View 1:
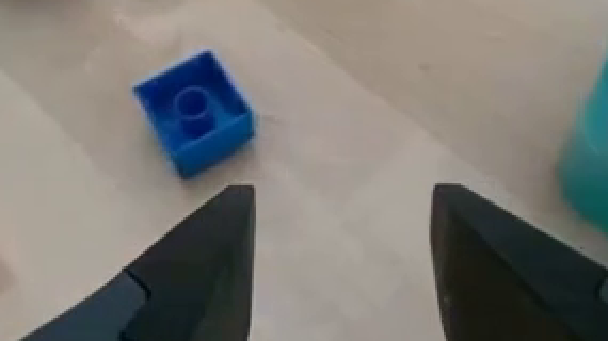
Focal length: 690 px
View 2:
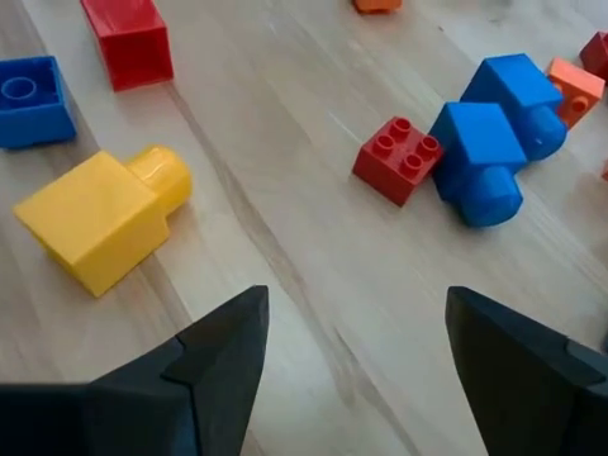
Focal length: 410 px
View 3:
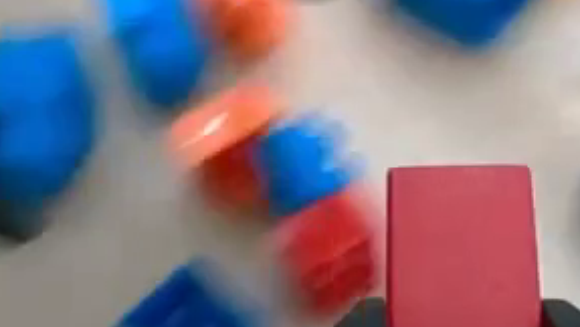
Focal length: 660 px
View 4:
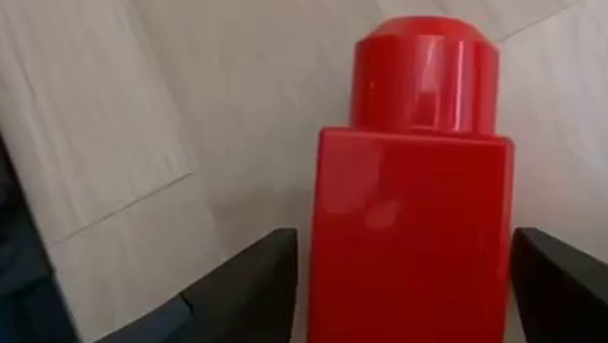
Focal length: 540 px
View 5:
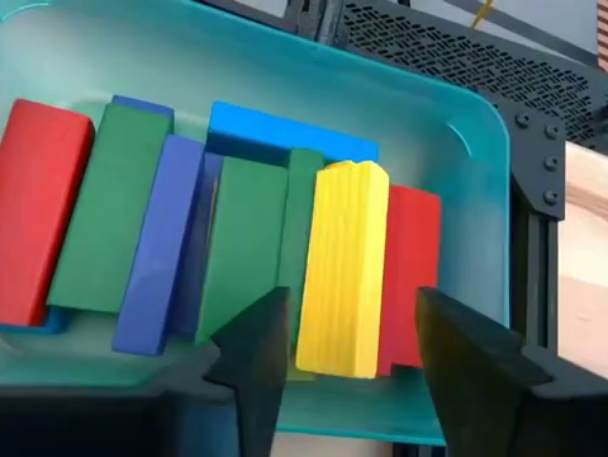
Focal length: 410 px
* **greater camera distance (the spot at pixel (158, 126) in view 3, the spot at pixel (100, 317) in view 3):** the spot at pixel (158, 126) in view 3
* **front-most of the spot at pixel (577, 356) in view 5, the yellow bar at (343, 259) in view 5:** the yellow bar at (343, 259) in view 5
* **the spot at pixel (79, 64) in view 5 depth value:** 15.6 centimeters
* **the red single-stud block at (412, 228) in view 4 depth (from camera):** 7.8 centimeters
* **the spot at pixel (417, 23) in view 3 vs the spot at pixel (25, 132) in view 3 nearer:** the spot at pixel (25, 132) in view 3
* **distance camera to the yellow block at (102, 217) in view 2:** 14.3 centimeters
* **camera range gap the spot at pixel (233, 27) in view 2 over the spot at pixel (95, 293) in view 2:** 9.7 centimeters
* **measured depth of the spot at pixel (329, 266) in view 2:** 18.0 centimeters
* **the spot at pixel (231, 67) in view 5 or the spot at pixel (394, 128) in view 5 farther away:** the spot at pixel (394, 128) in view 5
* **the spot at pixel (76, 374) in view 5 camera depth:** 15.4 centimeters
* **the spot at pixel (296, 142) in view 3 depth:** 22.2 centimeters
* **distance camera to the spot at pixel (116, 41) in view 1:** 27.6 centimeters
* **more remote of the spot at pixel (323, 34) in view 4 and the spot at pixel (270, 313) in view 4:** the spot at pixel (323, 34) in view 4
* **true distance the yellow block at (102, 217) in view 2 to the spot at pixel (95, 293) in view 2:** 3.1 centimeters
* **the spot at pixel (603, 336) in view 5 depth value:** 23.6 centimeters
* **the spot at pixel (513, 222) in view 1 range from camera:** 9.2 centimeters
